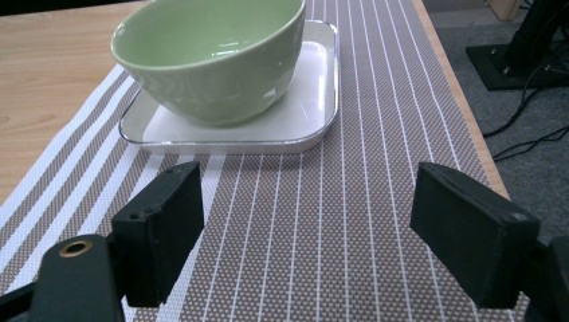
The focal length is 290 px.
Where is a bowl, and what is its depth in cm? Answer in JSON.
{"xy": [208, 51], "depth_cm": 25.0}
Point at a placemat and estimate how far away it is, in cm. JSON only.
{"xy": [309, 252], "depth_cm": 14.5}
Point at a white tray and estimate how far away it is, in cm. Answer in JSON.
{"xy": [287, 130], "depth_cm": 20.2}
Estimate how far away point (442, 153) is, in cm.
17.2
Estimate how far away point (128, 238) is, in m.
0.064
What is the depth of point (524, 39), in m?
1.103
